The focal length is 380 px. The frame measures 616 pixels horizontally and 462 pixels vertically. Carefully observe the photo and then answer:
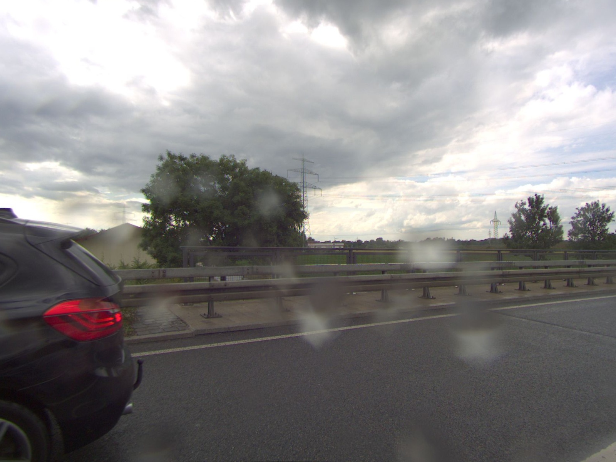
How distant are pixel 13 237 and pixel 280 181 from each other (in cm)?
2786

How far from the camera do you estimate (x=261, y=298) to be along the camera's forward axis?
25.8ft

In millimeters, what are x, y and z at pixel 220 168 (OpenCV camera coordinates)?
(-6402, -4351, 27364)

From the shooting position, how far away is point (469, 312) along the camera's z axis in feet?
25.2

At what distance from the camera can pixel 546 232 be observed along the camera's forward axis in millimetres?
46081

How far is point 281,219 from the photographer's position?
26.9m

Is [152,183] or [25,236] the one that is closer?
[25,236]

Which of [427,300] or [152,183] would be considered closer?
[427,300]

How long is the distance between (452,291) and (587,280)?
6.72 metres

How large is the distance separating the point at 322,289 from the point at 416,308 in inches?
79.9

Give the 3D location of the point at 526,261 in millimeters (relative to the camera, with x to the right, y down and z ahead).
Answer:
(6406, 865, 11508)

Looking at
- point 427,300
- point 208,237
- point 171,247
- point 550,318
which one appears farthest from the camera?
point 208,237

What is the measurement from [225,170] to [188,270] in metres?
25.7

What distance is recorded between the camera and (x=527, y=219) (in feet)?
155

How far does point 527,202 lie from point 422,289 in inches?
1782

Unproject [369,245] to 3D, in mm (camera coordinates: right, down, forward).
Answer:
(1527, 363, 9663)

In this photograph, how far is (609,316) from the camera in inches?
306

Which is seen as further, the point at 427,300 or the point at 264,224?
the point at 264,224

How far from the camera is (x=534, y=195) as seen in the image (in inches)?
1887

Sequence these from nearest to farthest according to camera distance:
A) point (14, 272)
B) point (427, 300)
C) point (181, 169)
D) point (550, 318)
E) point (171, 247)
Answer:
1. point (14, 272)
2. point (171, 247)
3. point (550, 318)
4. point (427, 300)
5. point (181, 169)

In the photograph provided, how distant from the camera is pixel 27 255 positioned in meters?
1.99

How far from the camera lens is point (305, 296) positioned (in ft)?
27.5

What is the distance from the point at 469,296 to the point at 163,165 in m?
23.6
